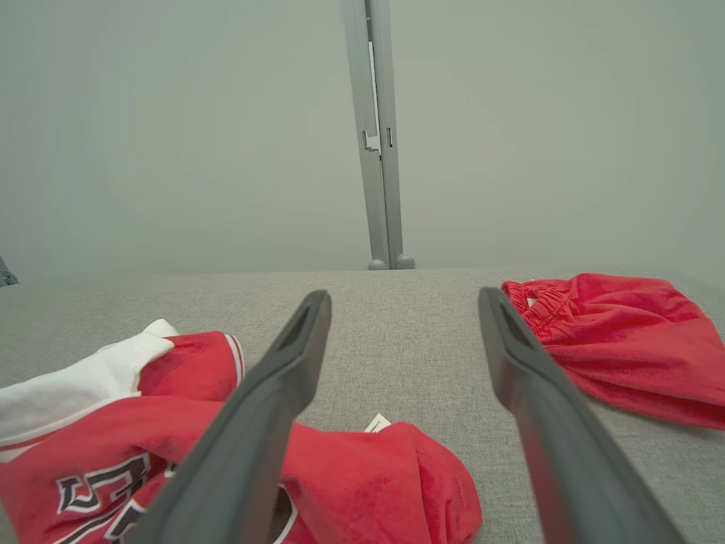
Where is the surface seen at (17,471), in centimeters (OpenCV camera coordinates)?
(-18.0, 10.4, 19.6)

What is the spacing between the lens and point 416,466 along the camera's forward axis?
180 millimetres

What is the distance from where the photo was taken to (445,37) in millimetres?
585

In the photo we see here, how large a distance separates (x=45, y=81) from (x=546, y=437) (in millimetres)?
987

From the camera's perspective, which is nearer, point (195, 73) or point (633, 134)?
point (633, 134)

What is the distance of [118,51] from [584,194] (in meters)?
0.879

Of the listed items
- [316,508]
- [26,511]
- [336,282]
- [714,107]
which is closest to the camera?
[316,508]

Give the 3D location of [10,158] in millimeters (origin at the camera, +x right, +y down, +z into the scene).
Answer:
(-744, -241, 801)

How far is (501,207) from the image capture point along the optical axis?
694 millimetres

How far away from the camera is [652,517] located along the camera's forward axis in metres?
0.048

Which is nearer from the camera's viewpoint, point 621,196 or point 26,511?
point 26,511

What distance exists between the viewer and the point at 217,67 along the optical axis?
0.652m

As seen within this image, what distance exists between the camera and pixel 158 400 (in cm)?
20.1

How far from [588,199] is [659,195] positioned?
12.7 cm

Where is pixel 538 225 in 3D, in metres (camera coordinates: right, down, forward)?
(0.342, -0.090, 0.697)

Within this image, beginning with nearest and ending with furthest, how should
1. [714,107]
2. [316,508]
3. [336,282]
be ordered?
[316,508], [336,282], [714,107]

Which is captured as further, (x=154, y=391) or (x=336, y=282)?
(x=336, y=282)

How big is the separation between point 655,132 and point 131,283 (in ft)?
2.793

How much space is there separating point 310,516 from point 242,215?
693 mm

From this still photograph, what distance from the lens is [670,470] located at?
7.82 inches

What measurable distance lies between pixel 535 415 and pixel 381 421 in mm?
199

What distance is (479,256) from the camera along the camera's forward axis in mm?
747

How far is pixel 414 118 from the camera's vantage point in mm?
649
